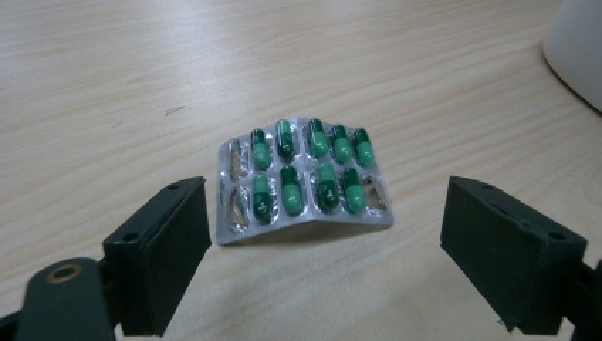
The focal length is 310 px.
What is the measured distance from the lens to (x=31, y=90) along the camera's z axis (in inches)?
7.49

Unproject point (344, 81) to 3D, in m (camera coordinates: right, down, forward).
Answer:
(0.027, -0.056, 0.195)

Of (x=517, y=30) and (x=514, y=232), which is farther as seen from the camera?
(x=517, y=30)

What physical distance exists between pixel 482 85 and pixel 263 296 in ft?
0.591

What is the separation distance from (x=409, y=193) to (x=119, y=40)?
223 millimetres

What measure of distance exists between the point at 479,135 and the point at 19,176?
9.53 inches

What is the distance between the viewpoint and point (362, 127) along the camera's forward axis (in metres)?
0.173

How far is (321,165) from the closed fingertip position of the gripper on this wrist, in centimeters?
2.6

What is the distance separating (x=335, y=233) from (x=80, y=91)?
178 millimetres

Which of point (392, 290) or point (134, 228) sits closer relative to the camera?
point (134, 228)

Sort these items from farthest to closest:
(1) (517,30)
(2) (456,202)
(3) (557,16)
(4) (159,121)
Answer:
(1) (517,30), (3) (557,16), (4) (159,121), (2) (456,202)

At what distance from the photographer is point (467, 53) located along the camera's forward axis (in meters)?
0.212

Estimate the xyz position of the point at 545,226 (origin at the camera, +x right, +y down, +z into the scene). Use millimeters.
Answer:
(53, 12, 66)

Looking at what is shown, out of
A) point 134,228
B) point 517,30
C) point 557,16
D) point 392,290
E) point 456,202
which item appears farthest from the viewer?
point 517,30

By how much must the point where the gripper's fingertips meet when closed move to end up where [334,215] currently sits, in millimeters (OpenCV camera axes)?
(4, 11, 14)

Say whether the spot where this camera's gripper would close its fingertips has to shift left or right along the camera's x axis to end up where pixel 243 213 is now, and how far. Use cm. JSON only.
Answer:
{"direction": "left", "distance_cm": 3.4}

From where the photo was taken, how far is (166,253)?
0.071m

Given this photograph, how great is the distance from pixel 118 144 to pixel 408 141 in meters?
0.157

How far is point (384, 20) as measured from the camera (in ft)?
0.773

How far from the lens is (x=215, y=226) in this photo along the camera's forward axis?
0.139 m

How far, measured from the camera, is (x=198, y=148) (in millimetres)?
164

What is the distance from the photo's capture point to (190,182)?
0.090 meters

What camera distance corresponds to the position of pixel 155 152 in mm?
163

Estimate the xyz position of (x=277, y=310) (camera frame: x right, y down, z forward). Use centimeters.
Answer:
(-0.9, 5.5, 12.0)

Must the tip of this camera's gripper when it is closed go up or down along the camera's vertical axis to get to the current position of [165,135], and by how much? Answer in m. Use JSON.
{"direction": "up", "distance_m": 0.027}

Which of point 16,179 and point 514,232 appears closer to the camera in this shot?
point 514,232

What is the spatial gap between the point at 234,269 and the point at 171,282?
0.058 meters
